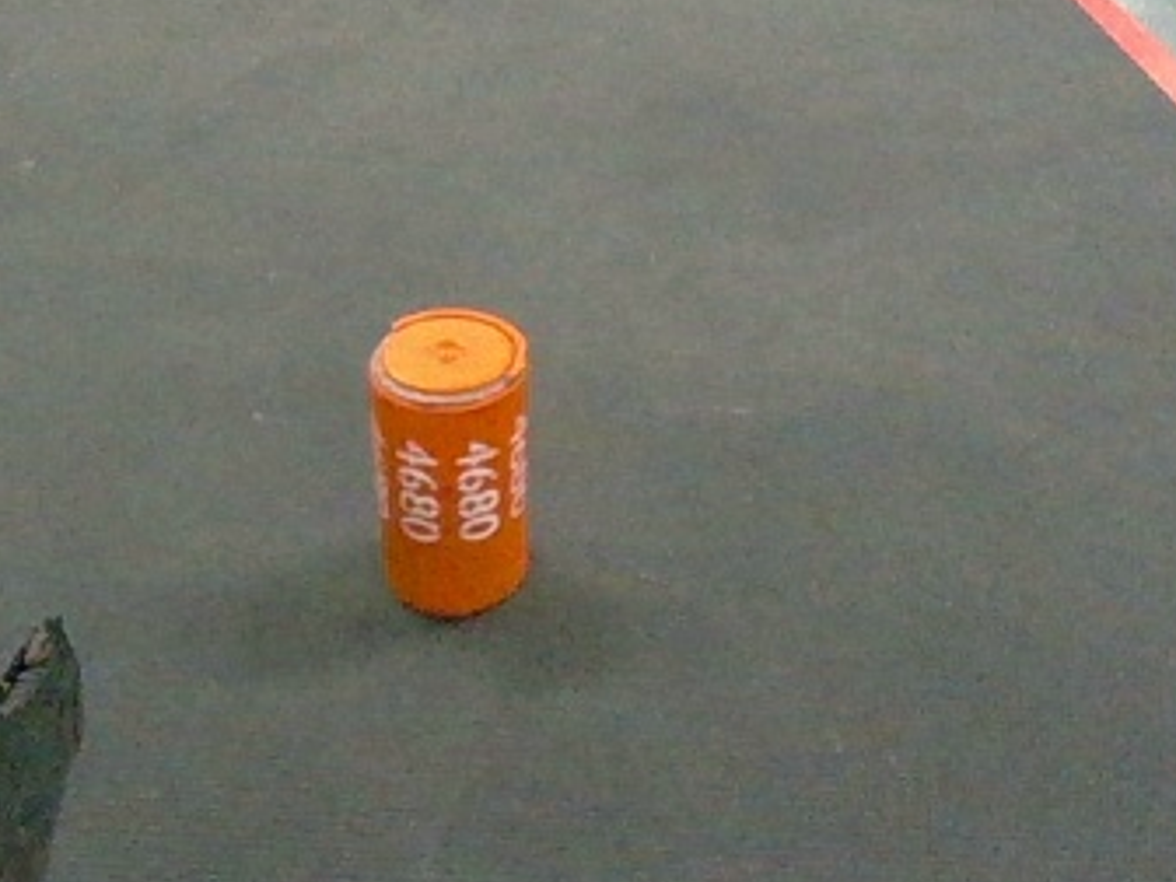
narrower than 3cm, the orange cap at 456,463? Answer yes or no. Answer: no
